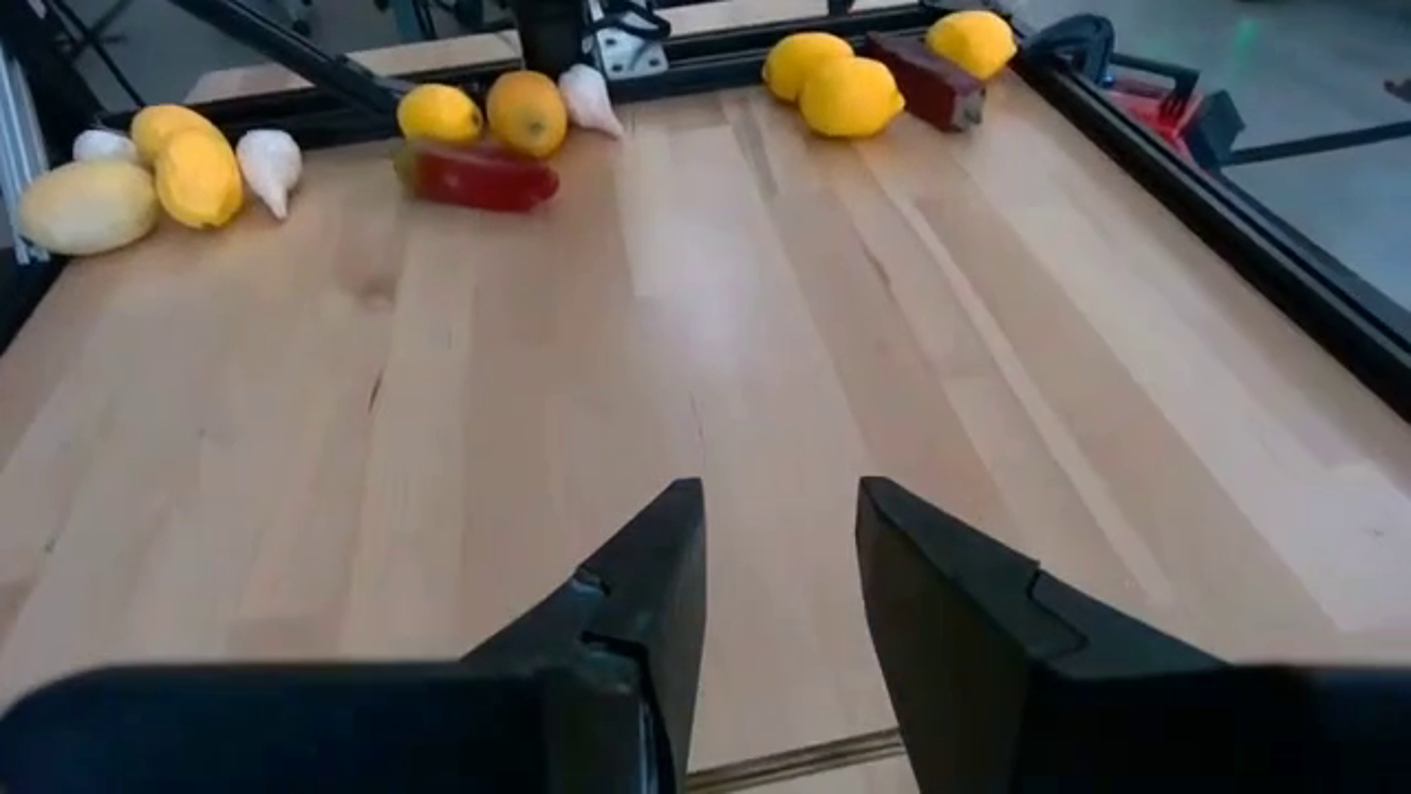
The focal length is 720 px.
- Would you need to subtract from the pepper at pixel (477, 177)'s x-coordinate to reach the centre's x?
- no
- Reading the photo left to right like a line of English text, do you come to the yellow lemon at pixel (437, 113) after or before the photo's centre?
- before
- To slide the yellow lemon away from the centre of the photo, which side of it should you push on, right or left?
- right
